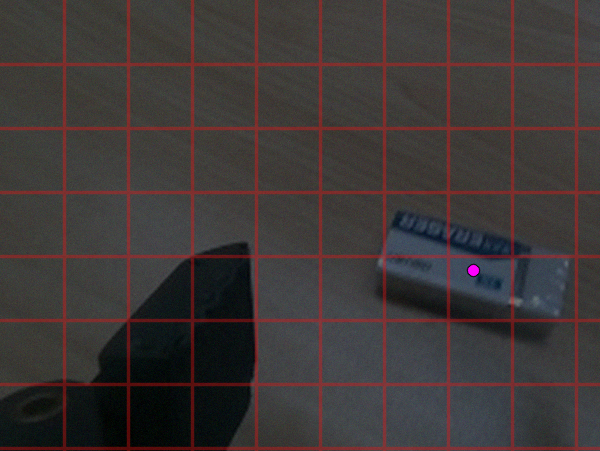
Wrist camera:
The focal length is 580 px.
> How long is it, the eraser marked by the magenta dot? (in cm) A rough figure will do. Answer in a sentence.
The span of the eraser marked by the magenta dot along its longest direction is 4cm.
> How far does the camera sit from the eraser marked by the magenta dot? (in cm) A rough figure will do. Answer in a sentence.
The scene depth at the eraser marked by the magenta dot is 13cm.
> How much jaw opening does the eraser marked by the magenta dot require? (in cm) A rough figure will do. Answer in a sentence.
Measured across, the eraser marked by the magenta dot comes to 2cm.
